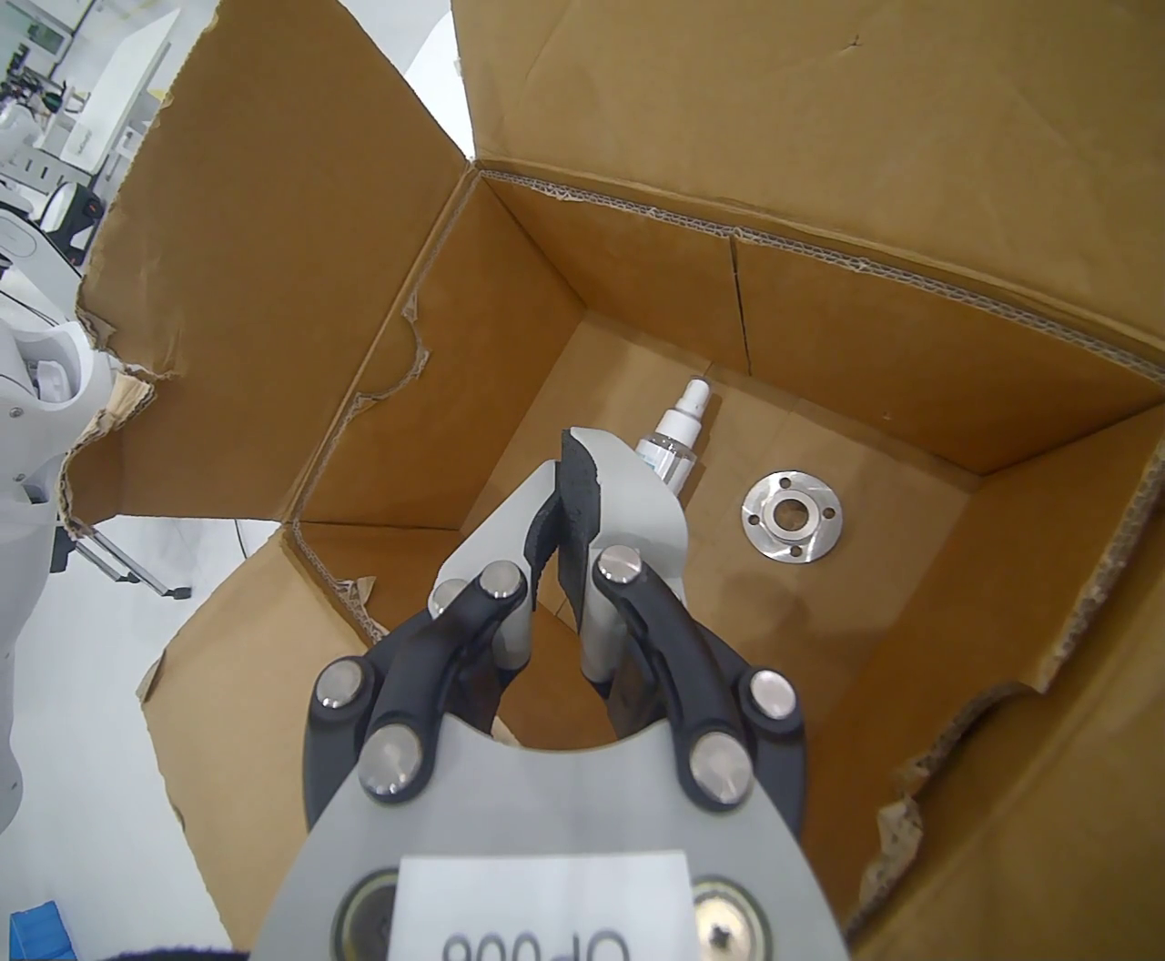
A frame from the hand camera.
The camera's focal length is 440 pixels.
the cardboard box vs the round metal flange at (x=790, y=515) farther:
round metal flange
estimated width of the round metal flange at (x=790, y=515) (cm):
5.8
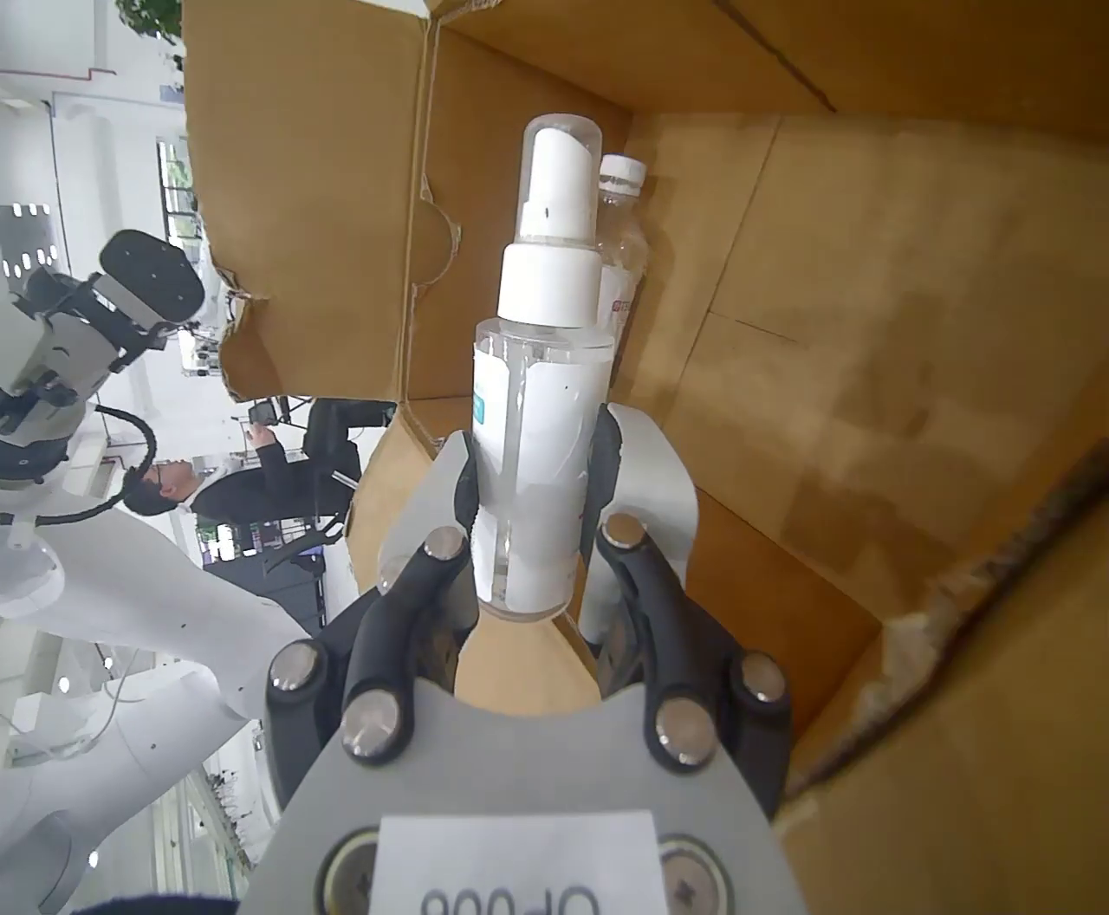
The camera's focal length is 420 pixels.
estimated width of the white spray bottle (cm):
3.5
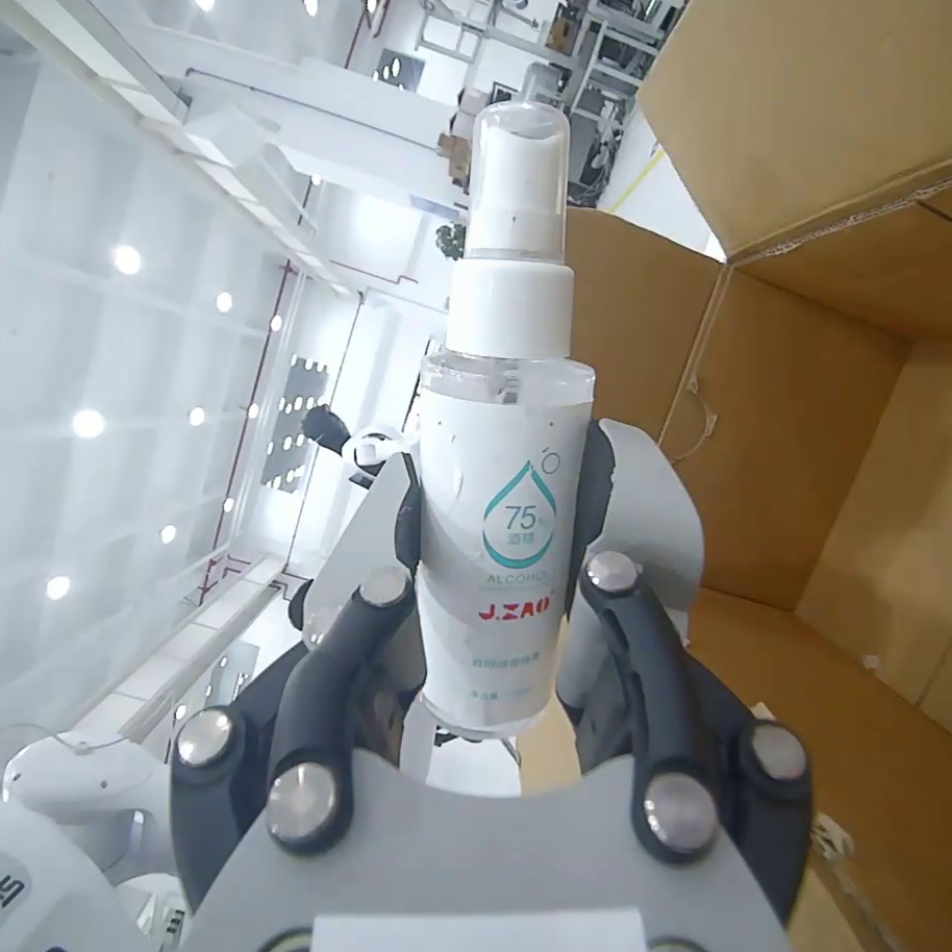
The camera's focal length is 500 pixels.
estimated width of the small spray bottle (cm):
3.7
